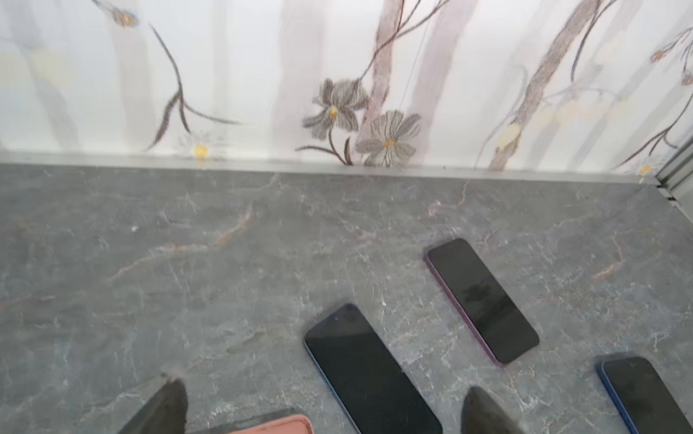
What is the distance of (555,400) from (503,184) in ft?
1.01

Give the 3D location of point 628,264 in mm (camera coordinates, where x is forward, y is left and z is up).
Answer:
(572, -412, -63)

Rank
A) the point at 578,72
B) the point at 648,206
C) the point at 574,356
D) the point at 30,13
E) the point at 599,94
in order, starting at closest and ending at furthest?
the point at 30,13, the point at 574,356, the point at 578,72, the point at 599,94, the point at 648,206

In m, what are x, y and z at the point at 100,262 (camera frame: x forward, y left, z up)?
(0.382, 0.267, -0.046)

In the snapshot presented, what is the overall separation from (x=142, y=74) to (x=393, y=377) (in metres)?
0.43

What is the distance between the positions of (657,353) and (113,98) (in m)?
0.74

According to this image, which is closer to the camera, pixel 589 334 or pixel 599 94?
pixel 589 334

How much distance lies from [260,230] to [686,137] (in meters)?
0.80

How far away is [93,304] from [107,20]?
28.1cm

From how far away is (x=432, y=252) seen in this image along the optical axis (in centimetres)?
48.5

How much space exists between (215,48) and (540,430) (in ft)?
1.72

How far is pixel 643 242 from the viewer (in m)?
0.61

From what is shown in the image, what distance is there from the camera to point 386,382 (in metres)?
0.38

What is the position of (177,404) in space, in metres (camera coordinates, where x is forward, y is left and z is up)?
(0.092, 0.042, -0.043)

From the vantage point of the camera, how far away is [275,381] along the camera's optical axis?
1.178ft

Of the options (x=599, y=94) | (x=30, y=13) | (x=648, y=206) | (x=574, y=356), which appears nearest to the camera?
(x=30, y=13)

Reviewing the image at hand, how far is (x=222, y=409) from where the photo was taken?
33.4 cm

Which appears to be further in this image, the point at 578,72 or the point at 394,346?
the point at 578,72

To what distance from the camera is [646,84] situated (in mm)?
603

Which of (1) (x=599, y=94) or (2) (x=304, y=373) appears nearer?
(2) (x=304, y=373)

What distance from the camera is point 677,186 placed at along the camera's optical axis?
2.493 feet

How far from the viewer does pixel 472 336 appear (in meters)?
0.44

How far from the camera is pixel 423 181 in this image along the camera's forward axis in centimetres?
57.8
